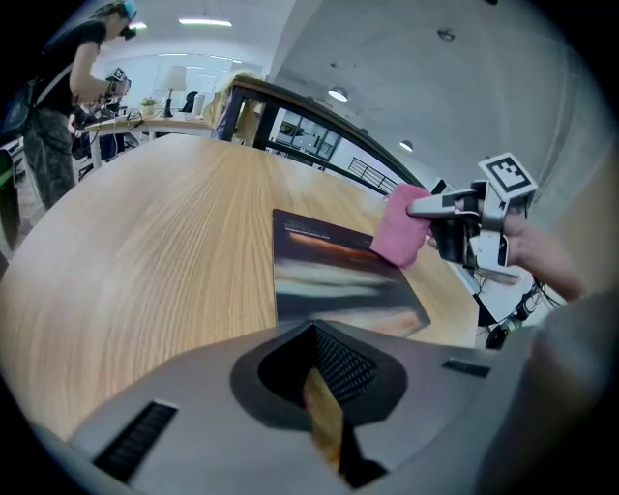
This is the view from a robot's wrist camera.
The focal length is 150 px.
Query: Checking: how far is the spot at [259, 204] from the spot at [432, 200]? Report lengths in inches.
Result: The distance is about 10 inches.
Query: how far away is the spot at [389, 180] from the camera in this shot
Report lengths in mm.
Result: It's roughly 5371 millimeters from the lens.
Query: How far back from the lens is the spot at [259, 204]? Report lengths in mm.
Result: Maybe 208 millimeters.
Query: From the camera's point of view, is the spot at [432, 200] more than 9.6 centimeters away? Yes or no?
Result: Yes.
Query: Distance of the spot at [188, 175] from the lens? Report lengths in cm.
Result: Its depth is about 18 centimeters.
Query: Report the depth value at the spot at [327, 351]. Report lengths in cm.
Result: 8 centimeters.
